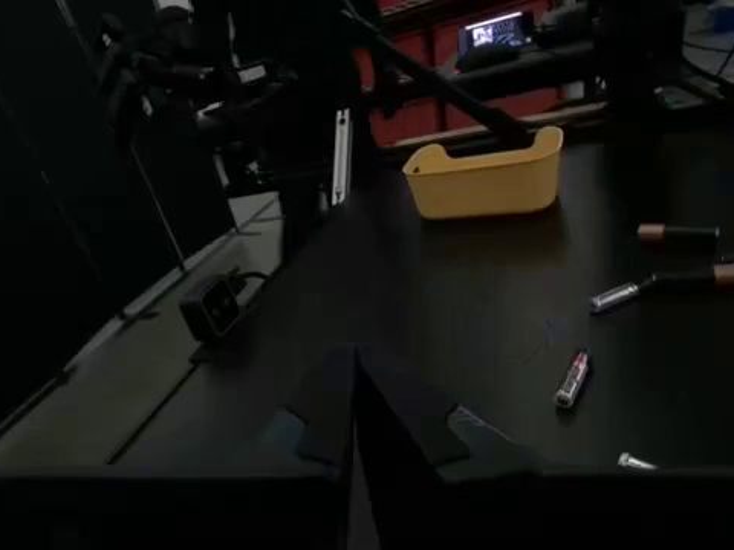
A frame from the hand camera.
finger alignment to the battery @ (581, 364): Right by 15.5 centimetres and down by 9.5 centimetres
gripper approach offset of the battery @ (581, 364): 16.0 centimetres
